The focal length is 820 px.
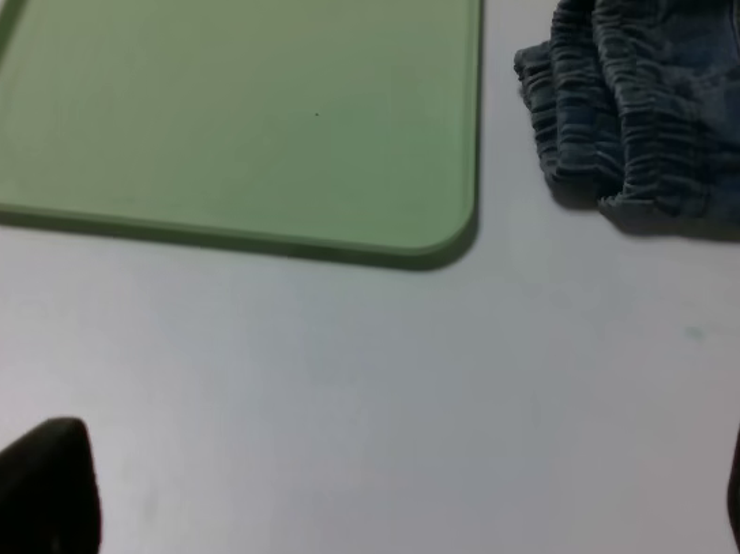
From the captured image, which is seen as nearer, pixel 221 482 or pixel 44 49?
pixel 221 482

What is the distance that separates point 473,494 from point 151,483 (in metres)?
0.127

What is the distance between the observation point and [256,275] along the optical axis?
1.254 ft

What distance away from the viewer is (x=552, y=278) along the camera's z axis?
1.255 ft

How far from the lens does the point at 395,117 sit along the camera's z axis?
42.4cm

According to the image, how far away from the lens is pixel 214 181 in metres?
0.405

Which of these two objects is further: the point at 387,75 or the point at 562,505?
the point at 387,75

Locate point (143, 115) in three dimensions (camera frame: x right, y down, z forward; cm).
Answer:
(-11.5, -8.3, 42.4)

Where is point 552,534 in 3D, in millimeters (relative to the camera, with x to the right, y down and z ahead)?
(71, 100, 324)

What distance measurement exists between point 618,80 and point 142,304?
9.26 inches

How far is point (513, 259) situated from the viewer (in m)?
0.388

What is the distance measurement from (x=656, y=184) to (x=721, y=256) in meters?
0.056

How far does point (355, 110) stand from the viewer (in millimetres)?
426

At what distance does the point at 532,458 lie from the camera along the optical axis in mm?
339

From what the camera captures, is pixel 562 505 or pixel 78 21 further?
pixel 78 21

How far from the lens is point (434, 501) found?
0.330 meters

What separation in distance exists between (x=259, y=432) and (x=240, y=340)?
43 millimetres

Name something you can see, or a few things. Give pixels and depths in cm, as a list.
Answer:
- tray [224, 83]: 43.3 cm
- waistband [622, 112]: 36.5 cm
